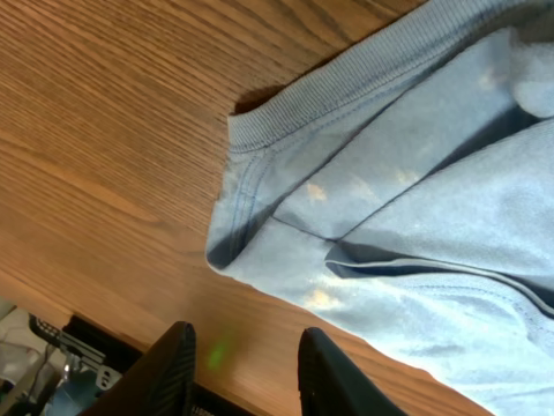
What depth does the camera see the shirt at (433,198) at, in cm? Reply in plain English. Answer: About 17.3 centimetres from the camera.
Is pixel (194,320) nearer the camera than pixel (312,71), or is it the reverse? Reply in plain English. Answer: That's pixel (312,71).
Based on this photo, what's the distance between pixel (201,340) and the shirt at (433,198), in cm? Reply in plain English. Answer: My estimate is 23.5 centimetres.
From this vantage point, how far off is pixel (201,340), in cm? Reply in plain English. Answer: It's about 32.3 centimetres away.
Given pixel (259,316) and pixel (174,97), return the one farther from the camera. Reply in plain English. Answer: It would be pixel (259,316).
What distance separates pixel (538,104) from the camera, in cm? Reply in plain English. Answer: That's 13.9 centimetres.
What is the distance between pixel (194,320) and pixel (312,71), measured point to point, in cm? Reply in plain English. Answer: Looks like 22.7 centimetres.
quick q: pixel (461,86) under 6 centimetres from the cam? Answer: nope
